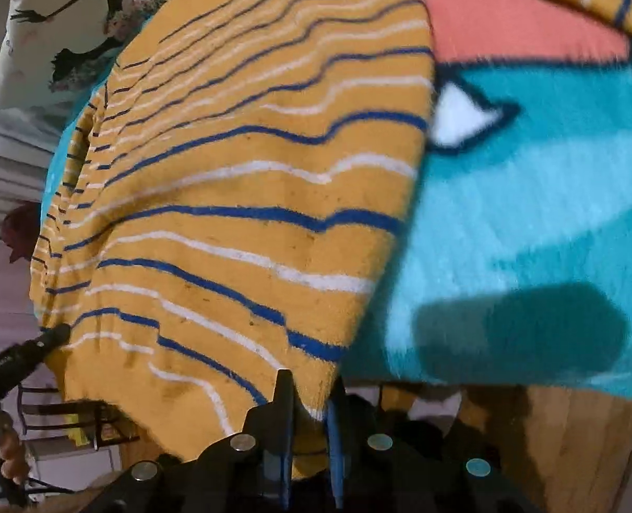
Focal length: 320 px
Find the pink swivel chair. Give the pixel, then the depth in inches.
pink swivel chair not visible

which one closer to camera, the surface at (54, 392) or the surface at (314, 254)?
the surface at (314, 254)

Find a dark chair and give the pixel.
(70, 422)

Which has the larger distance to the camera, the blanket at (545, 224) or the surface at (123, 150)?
the surface at (123, 150)

